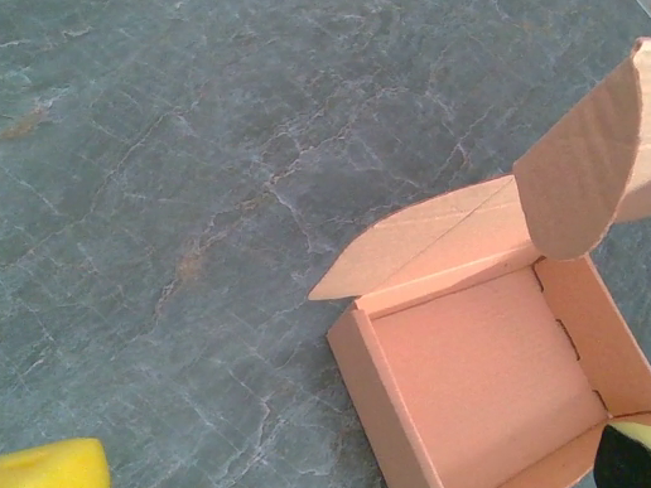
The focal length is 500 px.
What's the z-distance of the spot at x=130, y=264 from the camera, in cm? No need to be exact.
roughly 22cm
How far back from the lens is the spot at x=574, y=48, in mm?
roughly 441mm
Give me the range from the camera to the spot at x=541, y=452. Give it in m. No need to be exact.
roughly 0.25m
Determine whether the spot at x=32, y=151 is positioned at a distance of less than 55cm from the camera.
yes
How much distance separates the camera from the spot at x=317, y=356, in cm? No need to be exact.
roughly 23cm
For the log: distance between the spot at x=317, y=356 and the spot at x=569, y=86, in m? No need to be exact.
roughly 0.33m
